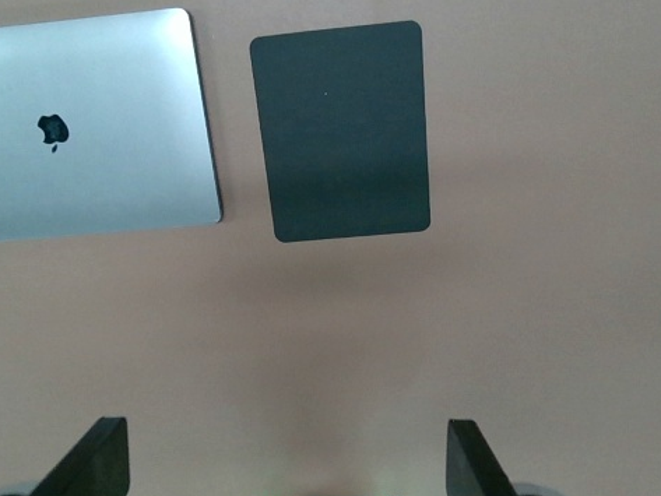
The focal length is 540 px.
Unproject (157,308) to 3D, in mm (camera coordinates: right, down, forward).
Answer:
(-194, 67, 606)

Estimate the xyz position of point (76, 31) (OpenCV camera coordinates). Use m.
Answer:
(-0.240, -0.205, 0.497)

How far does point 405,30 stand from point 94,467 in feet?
1.530

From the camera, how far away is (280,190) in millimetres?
555

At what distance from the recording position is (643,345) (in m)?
0.605

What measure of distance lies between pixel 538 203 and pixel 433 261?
0.122m

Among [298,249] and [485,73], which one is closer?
[485,73]

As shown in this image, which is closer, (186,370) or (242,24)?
(242,24)

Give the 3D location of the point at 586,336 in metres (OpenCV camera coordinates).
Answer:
(0.282, 0.097, 0.603)

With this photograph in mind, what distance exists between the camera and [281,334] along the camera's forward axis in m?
0.613

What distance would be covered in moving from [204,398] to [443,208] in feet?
1.165

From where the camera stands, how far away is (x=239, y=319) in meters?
0.608

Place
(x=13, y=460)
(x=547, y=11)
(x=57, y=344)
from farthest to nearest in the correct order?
(x=13, y=460)
(x=57, y=344)
(x=547, y=11)

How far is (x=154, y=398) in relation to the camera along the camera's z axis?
0.648 meters

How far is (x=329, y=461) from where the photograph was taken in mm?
672

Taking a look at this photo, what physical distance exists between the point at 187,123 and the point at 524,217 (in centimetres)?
35.3

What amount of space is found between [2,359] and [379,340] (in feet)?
1.459

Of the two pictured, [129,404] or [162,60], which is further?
[129,404]

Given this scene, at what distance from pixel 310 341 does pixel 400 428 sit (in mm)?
156

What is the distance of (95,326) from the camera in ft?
2.022

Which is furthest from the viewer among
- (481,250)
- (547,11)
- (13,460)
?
(13,460)

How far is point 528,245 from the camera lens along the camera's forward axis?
1.867 ft

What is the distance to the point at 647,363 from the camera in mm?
613
